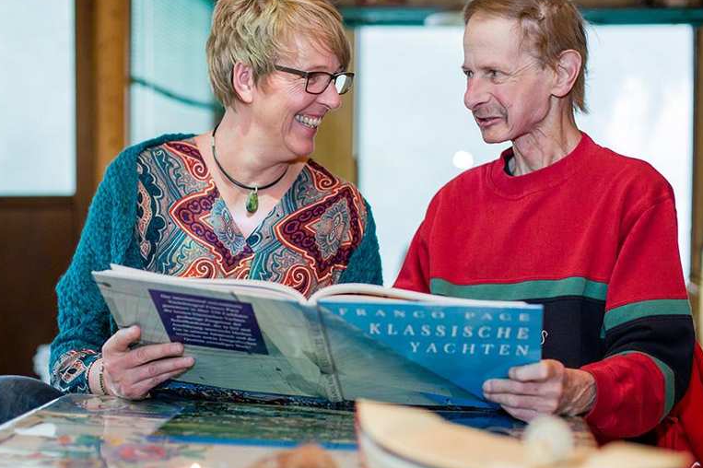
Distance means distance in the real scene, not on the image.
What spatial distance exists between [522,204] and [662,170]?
5226 mm

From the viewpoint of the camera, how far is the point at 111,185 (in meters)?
1.56

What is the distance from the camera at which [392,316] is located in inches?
41.5

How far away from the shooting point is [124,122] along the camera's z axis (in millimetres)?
4025

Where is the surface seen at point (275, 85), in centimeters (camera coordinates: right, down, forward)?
(-13, -26, 165)

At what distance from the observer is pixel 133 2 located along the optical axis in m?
4.11

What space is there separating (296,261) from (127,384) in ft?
1.48

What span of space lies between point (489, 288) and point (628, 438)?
305 mm

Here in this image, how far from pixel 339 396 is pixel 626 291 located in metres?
0.44

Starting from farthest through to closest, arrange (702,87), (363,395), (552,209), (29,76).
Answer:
1. (702,87)
2. (29,76)
3. (552,209)
4. (363,395)

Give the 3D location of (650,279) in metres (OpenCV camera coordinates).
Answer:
(0.42, 0.06, 1.34)

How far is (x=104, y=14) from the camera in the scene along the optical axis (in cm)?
405

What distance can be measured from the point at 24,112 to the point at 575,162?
334 cm

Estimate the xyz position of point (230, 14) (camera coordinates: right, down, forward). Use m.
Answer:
(-0.21, -0.39, 1.67)

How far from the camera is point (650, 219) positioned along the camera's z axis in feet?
4.53

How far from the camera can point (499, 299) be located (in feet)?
4.85

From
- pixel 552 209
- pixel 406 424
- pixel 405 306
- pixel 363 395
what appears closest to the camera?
pixel 406 424

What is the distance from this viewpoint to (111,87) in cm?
403

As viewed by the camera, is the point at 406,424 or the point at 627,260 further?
the point at 627,260

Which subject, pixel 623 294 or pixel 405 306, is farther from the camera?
pixel 623 294

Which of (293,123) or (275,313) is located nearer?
(275,313)

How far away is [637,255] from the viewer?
1.36 meters

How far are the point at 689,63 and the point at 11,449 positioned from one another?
6239 mm
